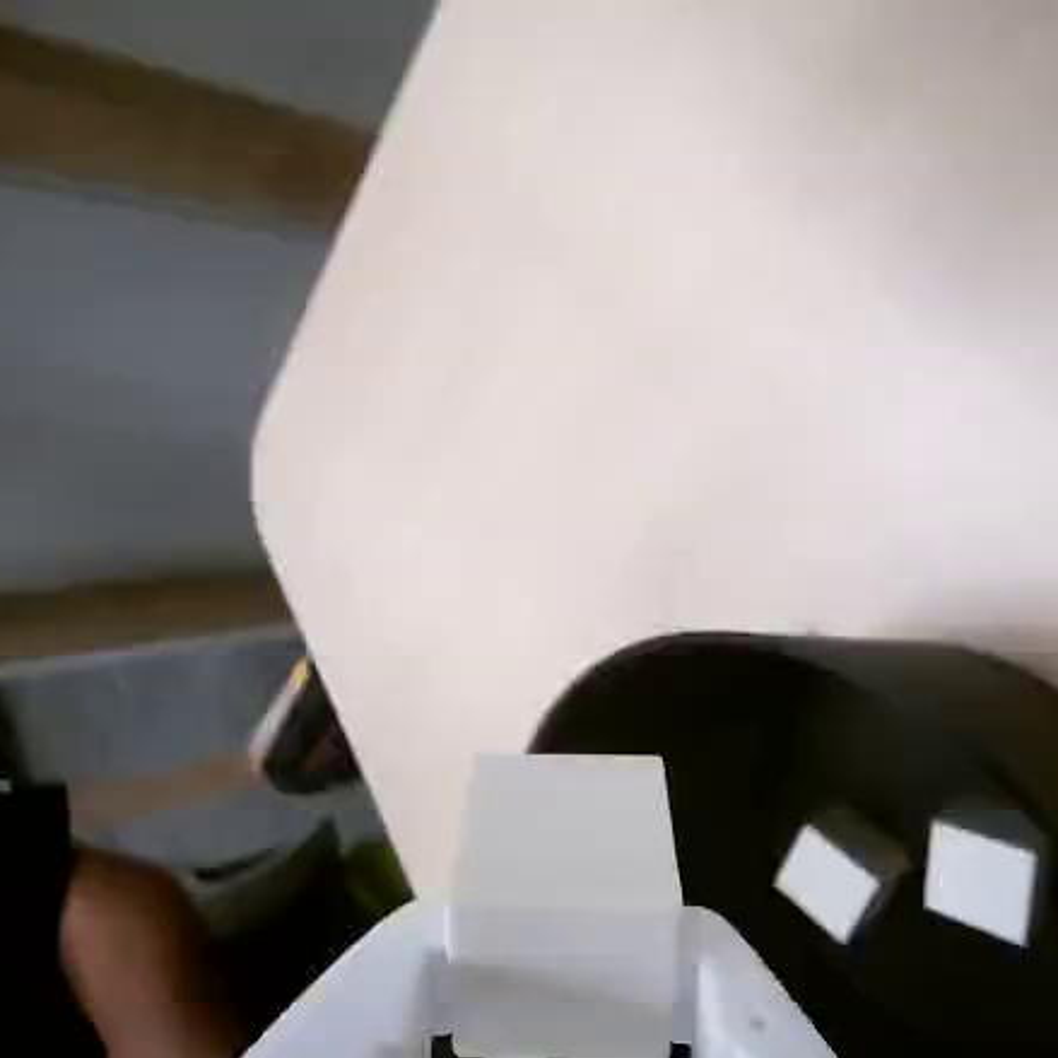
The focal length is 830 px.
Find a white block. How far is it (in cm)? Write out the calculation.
Pixel: (842, 866)
Endpoints: (804, 911), (872, 827)
Apparent size = √((872 − 804)² + (911 − 827)²) = 108 px
Physical size ≈ 3.0 cm
Depth = focal length × physical size ÷ apparent size = 830 × 3.0 ÷ 108 = 23.1 cm
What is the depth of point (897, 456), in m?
0.215
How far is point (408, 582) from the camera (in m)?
0.377
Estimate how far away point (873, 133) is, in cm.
21.3
